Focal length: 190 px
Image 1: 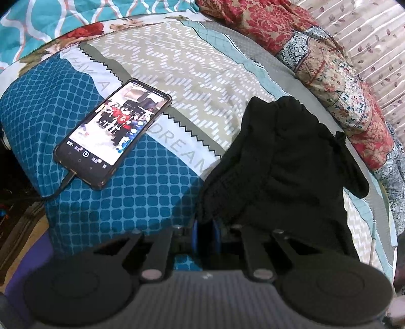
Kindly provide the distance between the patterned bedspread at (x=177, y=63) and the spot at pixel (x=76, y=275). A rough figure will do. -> Going straight from the patterned bedspread at (x=177, y=63) to the spot at pixel (x=76, y=275) covers 0.33 m.
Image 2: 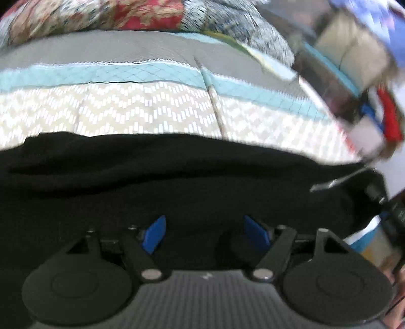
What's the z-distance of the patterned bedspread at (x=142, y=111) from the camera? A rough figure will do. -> Along the camera's viewing axis, the patterned bedspread at (x=142, y=111) is 0.25 m out.
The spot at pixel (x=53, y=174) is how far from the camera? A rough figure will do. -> From the viewpoint of this photo, the spot at pixel (x=53, y=174) is 0.14 m away.
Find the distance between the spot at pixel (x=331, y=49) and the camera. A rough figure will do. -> From where the picture was taken, the spot at pixel (x=331, y=49) is about 0.53 m away.
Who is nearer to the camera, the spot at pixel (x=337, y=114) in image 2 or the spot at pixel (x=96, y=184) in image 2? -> Looking at the spot at pixel (x=337, y=114) in image 2 and the spot at pixel (x=96, y=184) in image 2, what sits nearer the lens is the spot at pixel (x=96, y=184) in image 2.
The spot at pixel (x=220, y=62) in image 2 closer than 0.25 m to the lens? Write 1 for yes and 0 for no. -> 0
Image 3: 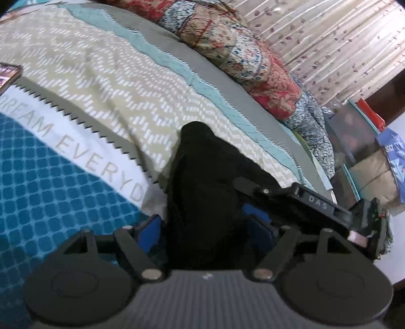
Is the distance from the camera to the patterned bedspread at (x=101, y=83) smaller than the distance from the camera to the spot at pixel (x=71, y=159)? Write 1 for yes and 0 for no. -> 0
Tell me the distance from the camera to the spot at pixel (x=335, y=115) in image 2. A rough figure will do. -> The spot at pixel (x=335, y=115) in image 2 sits 0.63 m from the camera.
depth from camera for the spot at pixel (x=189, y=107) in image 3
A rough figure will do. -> The camera is separated from the spot at pixel (x=189, y=107) in image 3 by 0.33 m.
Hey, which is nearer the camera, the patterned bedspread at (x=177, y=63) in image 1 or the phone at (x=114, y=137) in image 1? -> Comparing the patterned bedspread at (x=177, y=63) in image 1 with the phone at (x=114, y=137) in image 1, the nearer to the camera is the phone.
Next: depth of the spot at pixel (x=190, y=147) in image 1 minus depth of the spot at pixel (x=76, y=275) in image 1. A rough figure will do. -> How much farther the spot at pixel (x=190, y=147) in image 1 is than the spot at pixel (x=76, y=275) in image 1 from the camera: 0.18 m.
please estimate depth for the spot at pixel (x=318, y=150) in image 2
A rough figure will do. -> The distance between the camera and the spot at pixel (x=318, y=150) in image 2 comes out to 0.36 m.
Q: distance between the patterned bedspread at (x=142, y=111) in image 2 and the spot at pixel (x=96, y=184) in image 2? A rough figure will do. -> The distance of the patterned bedspread at (x=142, y=111) in image 2 from the spot at pixel (x=96, y=184) in image 2 is about 0.14 m.
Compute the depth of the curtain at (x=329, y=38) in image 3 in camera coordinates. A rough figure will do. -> The scene depth at the curtain at (x=329, y=38) in image 3 is 0.86 m.
